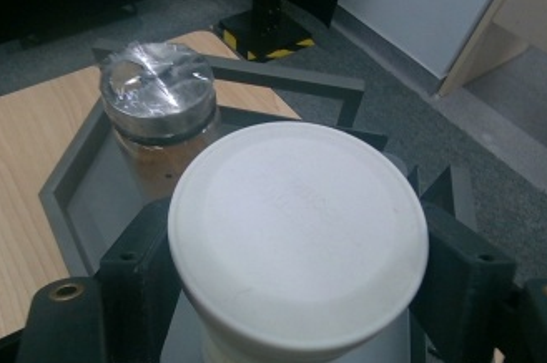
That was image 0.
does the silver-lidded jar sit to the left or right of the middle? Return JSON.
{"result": "left"}
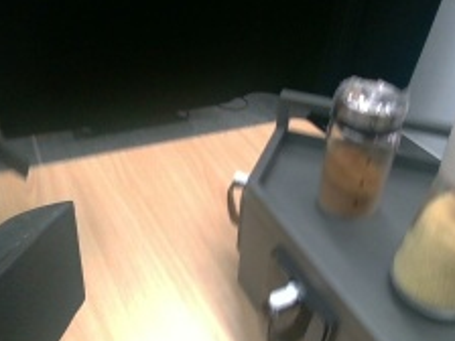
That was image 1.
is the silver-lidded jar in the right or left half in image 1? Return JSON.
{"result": "right"}
